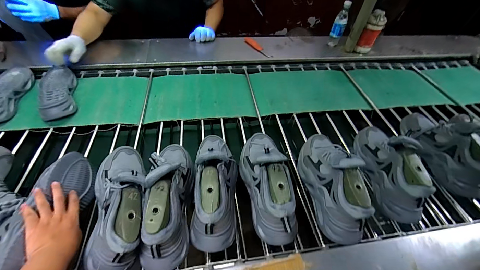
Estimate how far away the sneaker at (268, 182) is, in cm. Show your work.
Edges: (257, 133), (279, 245)
True span across the view ≈ 28.7 cm
Apparent span = √((279 − 257)² + (245 − 133)²) = 114 px
Focal length ≈ 220 px
Distance = focal length × true span / apparent span = 220 × 28.7 / 114 = 55.4 cm
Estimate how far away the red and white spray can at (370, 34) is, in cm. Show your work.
Edges: (382, 10), (360, 54)
True span across the view ≈ 23.9 cm
Apparent span = √((382 − 360)² + (54 − 10)²) = 49 px
Distance = focal length × true span / apparent span = 220 × 23.9 / 49 = 107.3 cm
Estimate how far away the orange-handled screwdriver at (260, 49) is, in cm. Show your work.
Edges: (245, 37), (271, 57)
True span across the view ≈ 16.4 cm
Apparent span = √((271 − 245)² + (57 − 37)²) = 33 px
Distance = focal length × true span / apparent span = 220 × 16.4 / 33 = 109.3 cm
